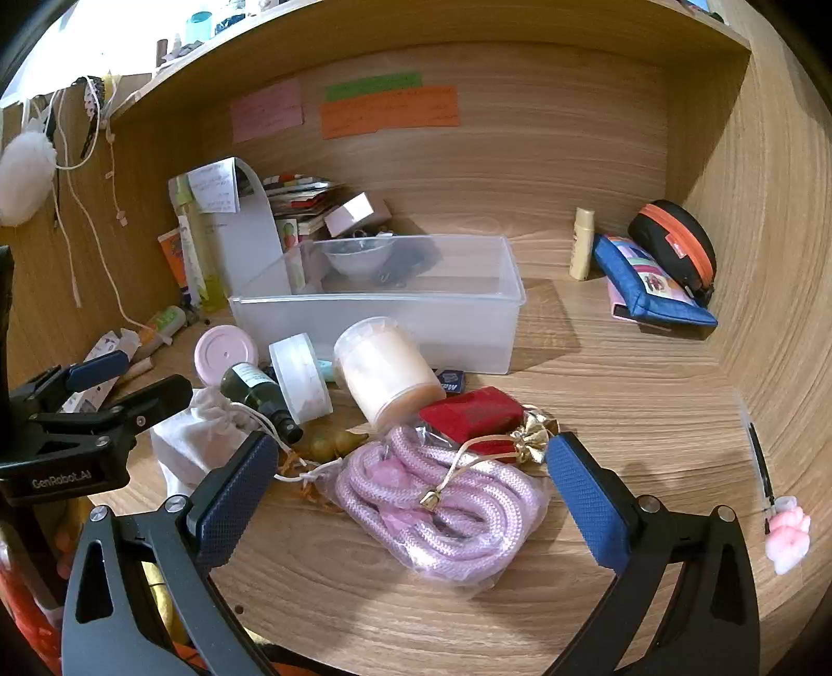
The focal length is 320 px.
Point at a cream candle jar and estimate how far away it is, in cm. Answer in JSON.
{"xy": [384, 374], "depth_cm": 19.9}
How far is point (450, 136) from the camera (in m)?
0.376
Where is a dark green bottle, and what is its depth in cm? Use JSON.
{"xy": [254, 390], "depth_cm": 21.2}
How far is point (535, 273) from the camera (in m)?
0.432
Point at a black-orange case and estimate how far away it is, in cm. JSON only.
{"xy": [675, 245], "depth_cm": 24.9}
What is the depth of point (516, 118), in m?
0.339
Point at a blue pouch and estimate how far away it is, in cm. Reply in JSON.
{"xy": [650, 286], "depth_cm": 26.1}
